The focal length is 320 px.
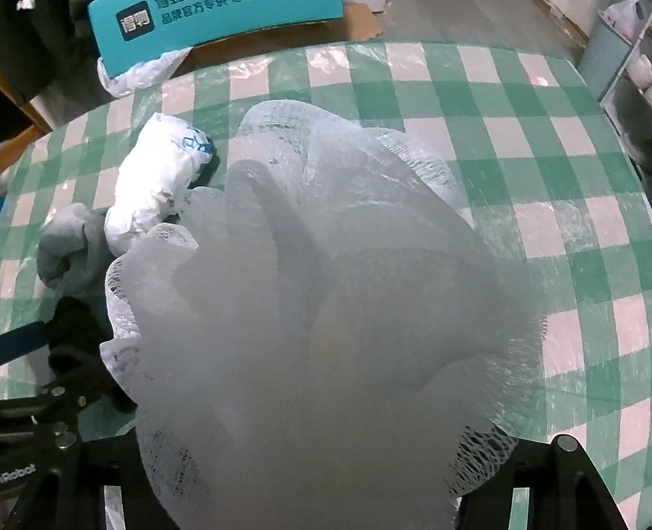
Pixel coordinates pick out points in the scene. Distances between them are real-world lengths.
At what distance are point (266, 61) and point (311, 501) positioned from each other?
0.849ft

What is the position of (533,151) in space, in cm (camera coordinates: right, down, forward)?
(14.4, -8.1, 17.7)

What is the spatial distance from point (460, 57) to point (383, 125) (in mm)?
99

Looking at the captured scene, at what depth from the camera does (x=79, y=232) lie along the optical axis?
14.7 cm

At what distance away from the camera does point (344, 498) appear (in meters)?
0.059

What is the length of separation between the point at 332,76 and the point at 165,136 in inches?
4.83

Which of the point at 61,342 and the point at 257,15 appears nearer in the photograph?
the point at 61,342

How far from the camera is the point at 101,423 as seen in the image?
150 mm

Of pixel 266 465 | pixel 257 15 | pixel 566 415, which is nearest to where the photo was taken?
pixel 266 465

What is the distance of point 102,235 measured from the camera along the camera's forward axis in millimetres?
161

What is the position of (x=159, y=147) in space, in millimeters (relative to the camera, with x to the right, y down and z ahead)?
(-98, -72, 162)

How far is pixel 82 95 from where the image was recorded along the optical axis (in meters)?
0.522

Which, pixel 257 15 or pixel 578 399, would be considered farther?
pixel 257 15

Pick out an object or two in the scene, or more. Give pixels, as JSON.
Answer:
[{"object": "mesh sponge", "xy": [321, 300]}]

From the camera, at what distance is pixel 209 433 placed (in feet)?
0.204

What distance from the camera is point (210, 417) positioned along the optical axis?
64mm

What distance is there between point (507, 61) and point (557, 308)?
0.199m

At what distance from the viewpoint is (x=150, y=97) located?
0.210 meters
